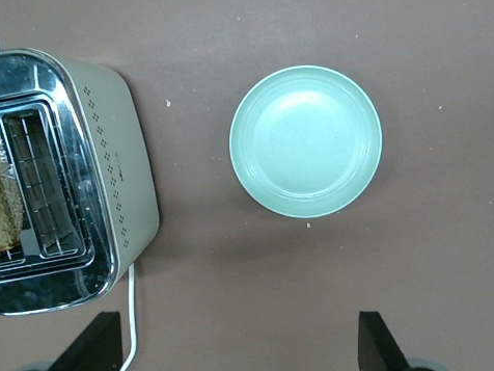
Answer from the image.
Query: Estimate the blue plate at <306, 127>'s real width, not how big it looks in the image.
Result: approximately 198 millimetres
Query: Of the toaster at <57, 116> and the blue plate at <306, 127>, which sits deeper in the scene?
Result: the blue plate
